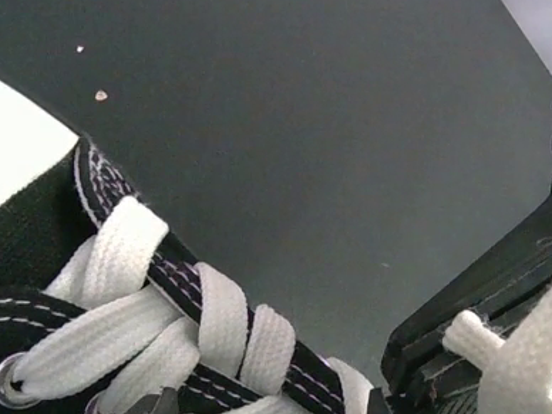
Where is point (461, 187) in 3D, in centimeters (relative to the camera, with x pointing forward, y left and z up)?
(33.2, -10.9, 1.2)

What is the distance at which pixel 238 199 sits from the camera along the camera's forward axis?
0.20 metres

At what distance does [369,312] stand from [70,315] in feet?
0.49

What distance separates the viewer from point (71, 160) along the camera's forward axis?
111 millimetres

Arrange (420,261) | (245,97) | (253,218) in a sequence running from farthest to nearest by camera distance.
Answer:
(420,261) > (245,97) > (253,218)

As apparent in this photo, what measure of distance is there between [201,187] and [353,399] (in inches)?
4.01

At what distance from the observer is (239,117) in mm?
221

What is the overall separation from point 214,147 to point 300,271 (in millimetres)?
56

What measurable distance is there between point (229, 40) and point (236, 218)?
0.08m

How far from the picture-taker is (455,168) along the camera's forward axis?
1.108 ft

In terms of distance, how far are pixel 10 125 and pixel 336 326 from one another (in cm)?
13.9

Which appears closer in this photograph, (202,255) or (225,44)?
(202,255)

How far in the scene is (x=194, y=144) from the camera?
197 millimetres

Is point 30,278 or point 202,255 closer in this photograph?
point 30,278

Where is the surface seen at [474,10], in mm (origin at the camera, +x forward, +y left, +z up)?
(496, -173, 171)

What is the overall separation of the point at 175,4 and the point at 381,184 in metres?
0.12

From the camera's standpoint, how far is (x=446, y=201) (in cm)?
31.1

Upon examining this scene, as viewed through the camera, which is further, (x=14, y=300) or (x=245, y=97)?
(x=245, y=97)

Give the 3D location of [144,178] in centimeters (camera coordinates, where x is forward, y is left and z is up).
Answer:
(17.7, 4.2, 0.9)

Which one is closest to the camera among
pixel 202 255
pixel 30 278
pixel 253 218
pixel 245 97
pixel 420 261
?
pixel 30 278

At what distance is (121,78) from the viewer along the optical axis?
187mm

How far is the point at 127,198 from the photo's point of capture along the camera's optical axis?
0.368 ft

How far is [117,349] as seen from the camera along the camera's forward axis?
0.314 ft
